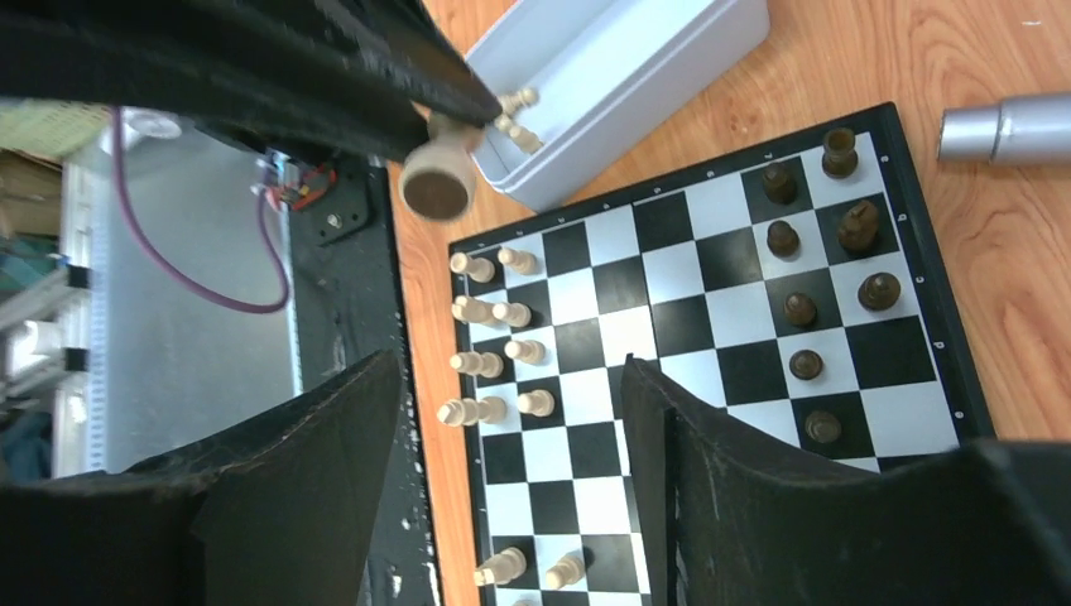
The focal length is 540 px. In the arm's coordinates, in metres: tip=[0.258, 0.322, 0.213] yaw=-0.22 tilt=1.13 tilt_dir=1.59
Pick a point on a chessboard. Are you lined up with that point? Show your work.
Chessboard: pixel (745, 270)
Spot straight below the gripper: (666, 385)
Gap right in the picture ~ 0.048 m
Gap up in the picture ~ 0.061 m
Picture right, in the arm's axes = (cos(yaw), sin(yaw)) = (cos(-0.22), sin(-0.22)) = (0.976, -0.218)
Picture up, in the arm's axes = (-sin(yaw), cos(yaw)) = (0.218, 0.976)
Move = gap right * picture right + gap up * picture up = 0.048 * (0.976, -0.218) + 0.061 * (0.218, 0.976) = (0.060, 0.049) m
Target = tip + move = (0.258, 0.322) + (0.060, 0.049) = (0.318, 0.371) m
Length of the move = sqrt(0.060**2 + 0.049**2) = 0.077 m
Lined up (within 0.02 m)? 0.077 >= 0.02, so no
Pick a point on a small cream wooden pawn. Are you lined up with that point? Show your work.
Small cream wooden pawn: pixel (474, 265)
Spot straight below the gripper: (666, 385)
Gap right in the picture ~ -0.119 m
Gap up in the picture ~ 0.081 m
Picture right, in the arm's axes = (cos(yaw), sin(yaw)) = (cos(-0.22), sin(-0.22)) = (0.976, -0.218)
Picture up, in the arm's axes = (-sin(yaw), cos(yaw)) = (0.218, 0.976)
Move = gap right * picture right + gap up * picture up = -0.119 * (0.976, -0.218) + 0.081 * (0.218, 0.976) = (-0.098, 0.105) m
Target = tip + move = (0.258, 0.322) + (-0.098, 0.105) = (0.160, 0.427) m
Length of the move = sqrt((-0.098)**2 + 0.105**2) = 0.144 m
Lined up (within 0.02 m)? 0.144 >= 0.02, so no
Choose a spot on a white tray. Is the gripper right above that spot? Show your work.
White tray: pixel (619, 57)
Spot straight below the gripper: (666, 385)
Gap right in the picture ~ -0.022 m
Gap up in the picture ~ 0.223 m
Picture right, in the arm's axes = (cos(yaw), sin(yaw)) = (cos(-0.22), sin(-0.22)) = (0.976, -0.218)
Picture up, in the arm's axes = (-sin(yaw), cos(yaw)) = (0.218, 0.976)
Move = gap right * picture right + gap up * picture up = -0.022 * (0.976, -0.218) + 0.223 * (0.218, 0.976) = (0.027, 0.222) m
Target = tip + move = (0.258, 0.322) + (0.027, 0.222) = (0.285, 0.544) m
Length of the move = sqrt(0.027**2 + 0.222**2) = 0.224 m
Lined up (within 0.02 m)? 0.224 >= 0.02, so no
